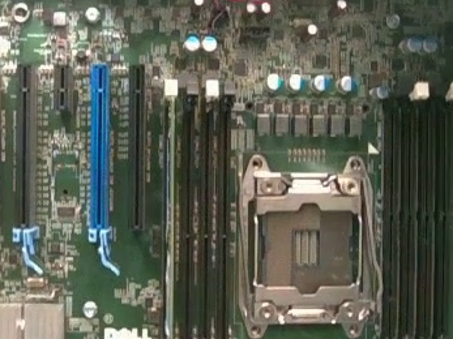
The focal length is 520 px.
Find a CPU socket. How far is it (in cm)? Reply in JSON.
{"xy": [303, 271], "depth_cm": 28.9}
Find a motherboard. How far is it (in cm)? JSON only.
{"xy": [167, 181], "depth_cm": 28.7}
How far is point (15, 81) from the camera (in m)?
0.288
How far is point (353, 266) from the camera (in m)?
0.290
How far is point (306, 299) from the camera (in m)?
0.286
